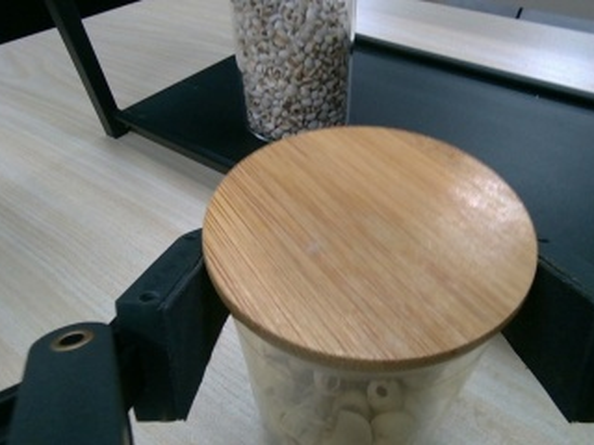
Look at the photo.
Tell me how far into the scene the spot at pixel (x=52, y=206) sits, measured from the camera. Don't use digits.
Twenty-one centimetres.
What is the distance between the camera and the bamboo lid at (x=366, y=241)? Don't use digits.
Seven centimetres.
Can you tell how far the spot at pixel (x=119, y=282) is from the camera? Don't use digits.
Eighteen centimetres.
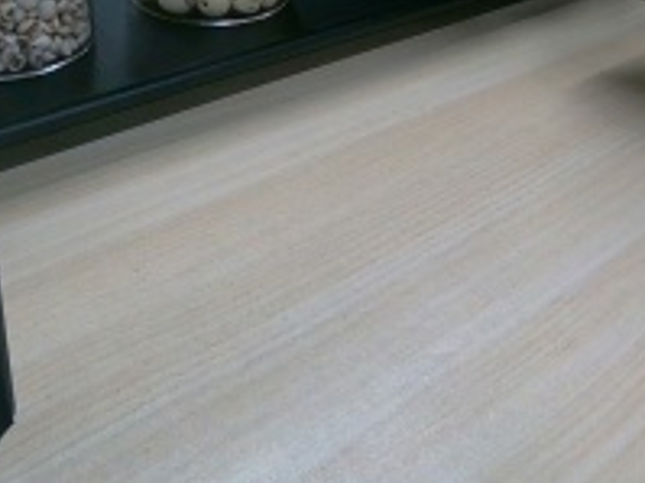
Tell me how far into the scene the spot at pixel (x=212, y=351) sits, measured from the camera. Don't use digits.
Fifteen centimetres.
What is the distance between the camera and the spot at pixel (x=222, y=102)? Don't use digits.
Twenty-three centimetres.
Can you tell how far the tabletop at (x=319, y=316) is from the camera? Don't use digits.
Sixteen centimetres.
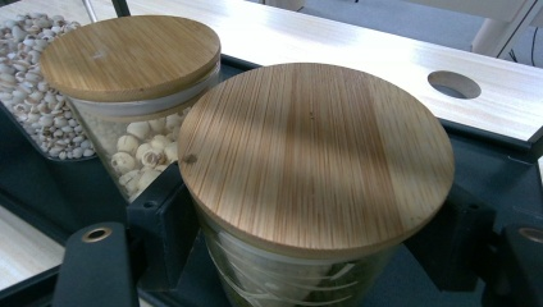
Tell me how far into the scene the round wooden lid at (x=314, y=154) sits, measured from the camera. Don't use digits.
Six centimetres.
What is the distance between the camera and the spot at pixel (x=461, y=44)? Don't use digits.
Two hundred one centimetres.
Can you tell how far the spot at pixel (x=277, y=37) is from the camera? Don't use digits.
Thirty-four centimetres.
